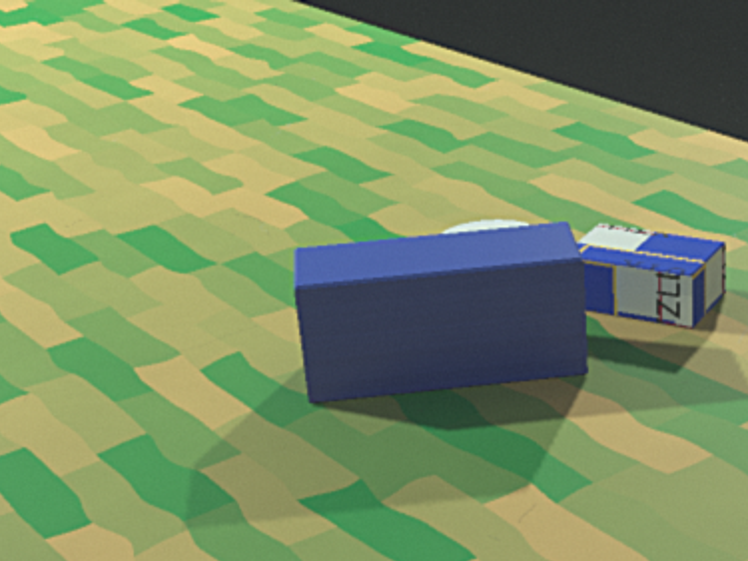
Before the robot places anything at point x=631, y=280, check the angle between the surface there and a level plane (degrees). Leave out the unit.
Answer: 90
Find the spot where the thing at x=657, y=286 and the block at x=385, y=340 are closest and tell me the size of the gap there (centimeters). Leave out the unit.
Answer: 2.0
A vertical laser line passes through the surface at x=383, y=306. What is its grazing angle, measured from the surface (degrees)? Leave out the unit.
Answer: 0
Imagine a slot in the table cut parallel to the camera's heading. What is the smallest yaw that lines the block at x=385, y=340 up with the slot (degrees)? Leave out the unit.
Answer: 90
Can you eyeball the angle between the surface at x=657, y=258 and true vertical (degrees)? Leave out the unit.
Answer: 89
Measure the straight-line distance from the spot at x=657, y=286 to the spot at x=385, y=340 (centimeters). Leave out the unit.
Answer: 11.7
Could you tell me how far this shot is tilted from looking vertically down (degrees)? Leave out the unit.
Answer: 66
